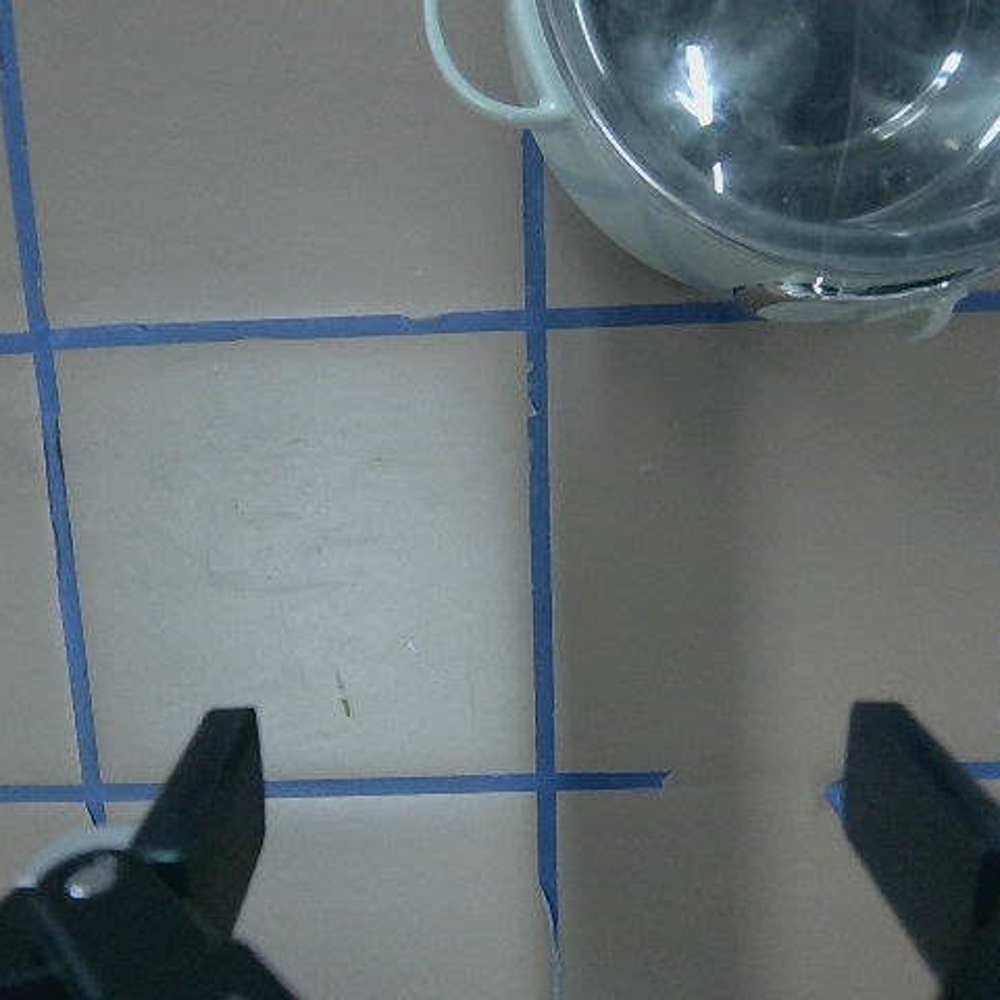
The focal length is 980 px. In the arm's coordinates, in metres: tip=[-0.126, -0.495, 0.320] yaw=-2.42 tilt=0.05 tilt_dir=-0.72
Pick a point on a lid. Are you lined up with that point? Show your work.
Lid: at (855, 136)
Where the gripper would land: (524, 473)
Gap right in the picture ~ 0.133 m
Gap up in the picture ~ 0.142 m
Picture right, in the arm's axes = (cos(yaw), sin(yaw)) = (cos(-2.42), sin(-2.42)) = (-0.751, -0.661)
Picture up, in the arm's axes = (-sin(yaw), cos(yaw)) = (0.661, -0.751)
Move = gap right * picture right + gap up * picture up = 0.133 * (-0.751, -0.661) + 0.142 * (0.661, -0.751) = (-0.006, -0.195) m
Goal = tip + move = (-0.126, -0.495) + (-0.006, -0.195) = (-0.132, -0.690) m
Length of the move = sqrt((-0.006)**2 + (-0.195)**2) = 0.195 m
Lined up (within 0.02 m)? 0.195 >= 0.02, so no
